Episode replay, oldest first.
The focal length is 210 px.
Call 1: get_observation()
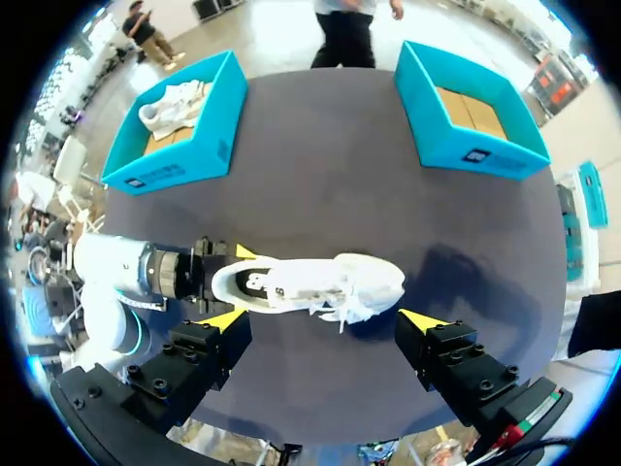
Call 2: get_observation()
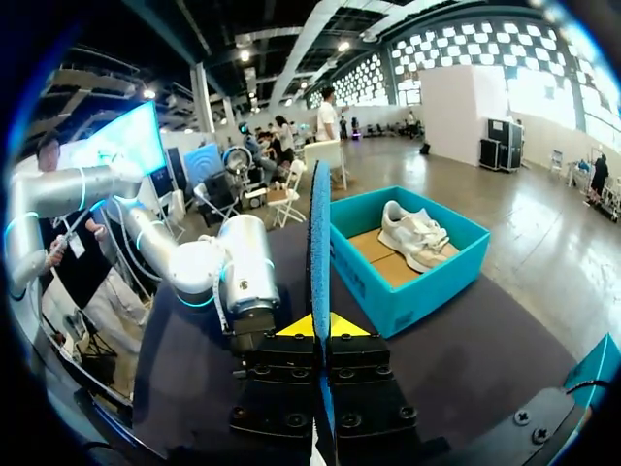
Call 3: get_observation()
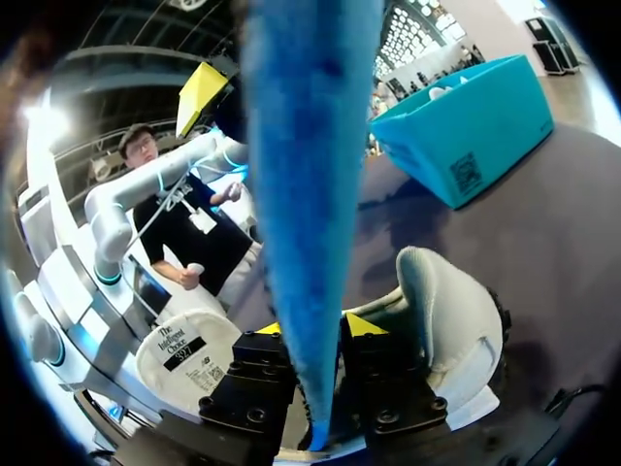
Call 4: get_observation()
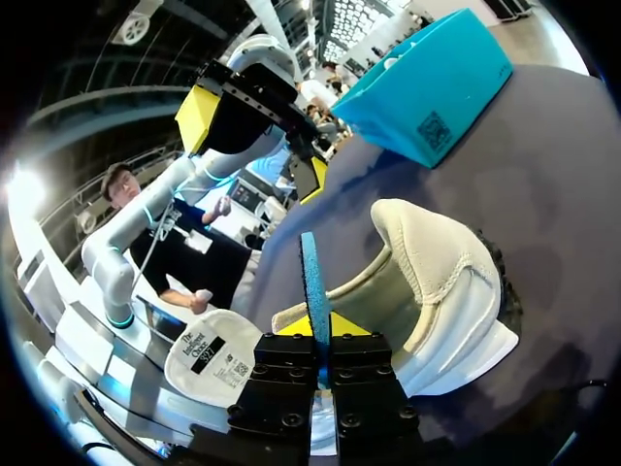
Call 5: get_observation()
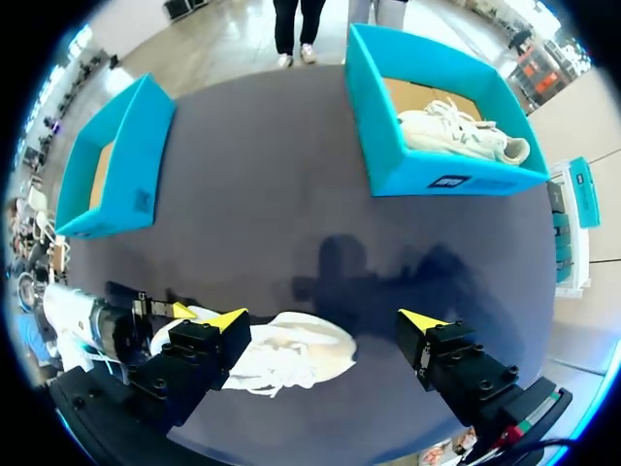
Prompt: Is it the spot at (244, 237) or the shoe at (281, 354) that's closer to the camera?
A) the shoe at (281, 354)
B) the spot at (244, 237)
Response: A) the shoe at (281, 354)

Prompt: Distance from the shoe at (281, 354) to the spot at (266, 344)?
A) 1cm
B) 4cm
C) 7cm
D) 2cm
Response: D) 2cm

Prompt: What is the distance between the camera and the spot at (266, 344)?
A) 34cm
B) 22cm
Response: B) 22cm

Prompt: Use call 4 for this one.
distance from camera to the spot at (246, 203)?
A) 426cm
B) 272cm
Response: A) 426cm

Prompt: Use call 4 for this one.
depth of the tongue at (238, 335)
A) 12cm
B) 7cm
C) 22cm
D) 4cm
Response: A) 12cm

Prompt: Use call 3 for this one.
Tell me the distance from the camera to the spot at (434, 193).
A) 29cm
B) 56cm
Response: A) 29cm

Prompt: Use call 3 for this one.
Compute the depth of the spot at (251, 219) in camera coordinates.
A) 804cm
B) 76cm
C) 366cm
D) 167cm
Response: C) 366cm

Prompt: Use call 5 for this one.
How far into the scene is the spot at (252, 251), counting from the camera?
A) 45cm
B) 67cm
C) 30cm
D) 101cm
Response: C) 30cm

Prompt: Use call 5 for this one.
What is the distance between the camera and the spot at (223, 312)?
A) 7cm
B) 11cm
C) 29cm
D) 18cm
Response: C) 29cm

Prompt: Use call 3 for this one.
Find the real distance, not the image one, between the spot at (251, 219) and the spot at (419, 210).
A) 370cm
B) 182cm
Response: A) 370cm

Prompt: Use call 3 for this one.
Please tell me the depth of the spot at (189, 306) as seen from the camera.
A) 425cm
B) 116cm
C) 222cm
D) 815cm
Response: C) 222cm

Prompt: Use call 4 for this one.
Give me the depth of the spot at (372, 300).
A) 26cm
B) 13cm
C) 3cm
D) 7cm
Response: B) 13cm

